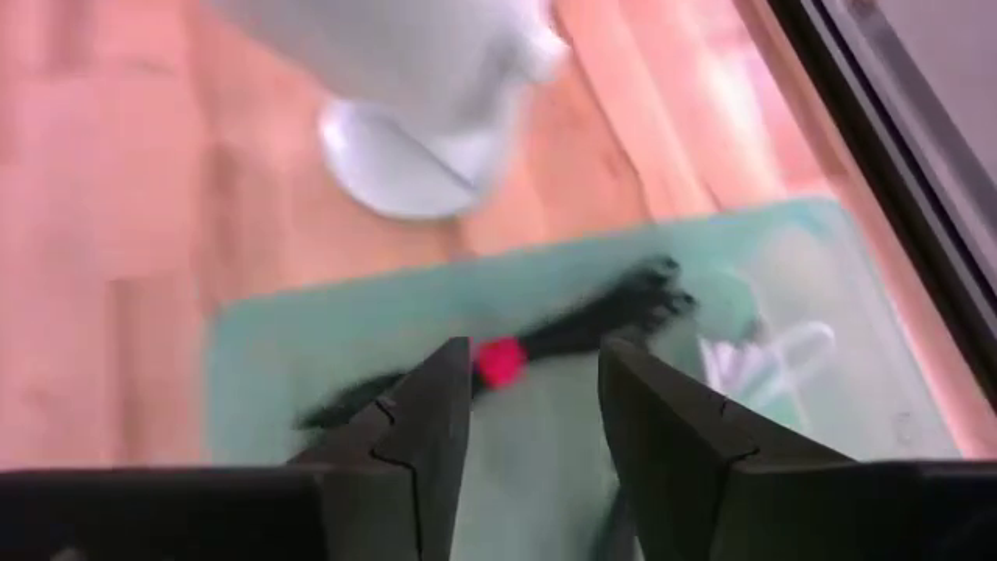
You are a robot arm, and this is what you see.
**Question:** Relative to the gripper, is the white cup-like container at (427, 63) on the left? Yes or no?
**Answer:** Yes

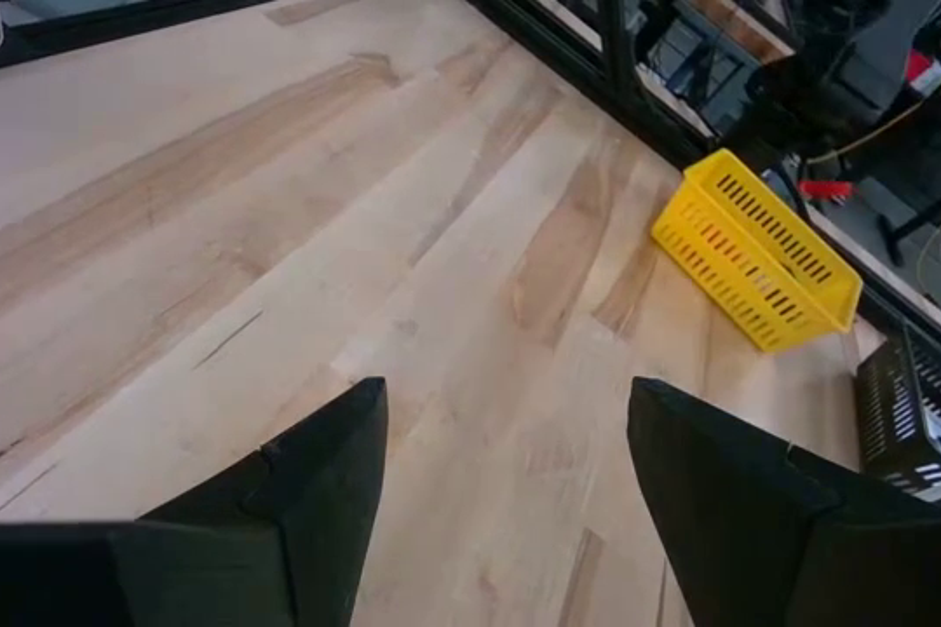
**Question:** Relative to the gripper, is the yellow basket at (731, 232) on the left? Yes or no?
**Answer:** No

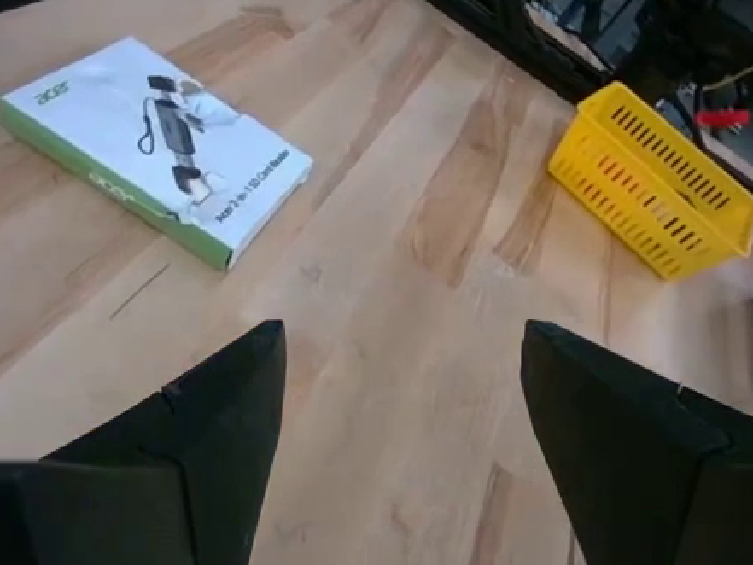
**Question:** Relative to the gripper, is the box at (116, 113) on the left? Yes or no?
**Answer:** Yes

